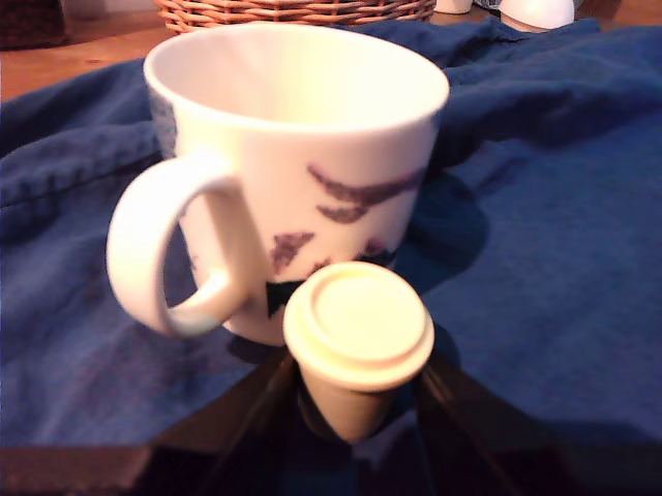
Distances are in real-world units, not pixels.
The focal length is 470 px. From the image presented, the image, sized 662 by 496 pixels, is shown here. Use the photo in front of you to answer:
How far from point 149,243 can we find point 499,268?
138 millimetres

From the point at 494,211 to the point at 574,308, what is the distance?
2.43 inches

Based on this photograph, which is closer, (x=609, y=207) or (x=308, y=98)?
(x=308, y=98)

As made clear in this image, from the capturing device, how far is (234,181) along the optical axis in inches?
4.24

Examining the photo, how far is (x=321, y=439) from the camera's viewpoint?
126mm

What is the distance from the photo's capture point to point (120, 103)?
0.673 ft

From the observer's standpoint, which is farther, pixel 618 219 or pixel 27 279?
pixel 618 219

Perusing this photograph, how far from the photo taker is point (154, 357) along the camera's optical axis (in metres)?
0.139

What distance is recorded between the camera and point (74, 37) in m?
0.371

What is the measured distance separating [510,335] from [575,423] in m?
0.034

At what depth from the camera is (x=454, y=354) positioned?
15.1 centimetres

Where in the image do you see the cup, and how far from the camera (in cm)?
[301, 165], 10.4 cm

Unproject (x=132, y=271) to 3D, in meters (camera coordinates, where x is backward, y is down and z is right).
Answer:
(-0.098, 0.004, -0.042)

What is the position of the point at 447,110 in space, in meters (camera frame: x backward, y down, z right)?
(-0.204, -0.062, 0.049)

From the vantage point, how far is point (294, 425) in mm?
127

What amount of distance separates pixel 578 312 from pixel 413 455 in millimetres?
89

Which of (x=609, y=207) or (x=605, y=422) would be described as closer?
(x=605, y=422)

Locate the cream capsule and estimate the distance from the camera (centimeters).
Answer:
(358, 328), 10.3 centimeters

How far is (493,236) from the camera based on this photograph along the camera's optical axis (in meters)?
0.203
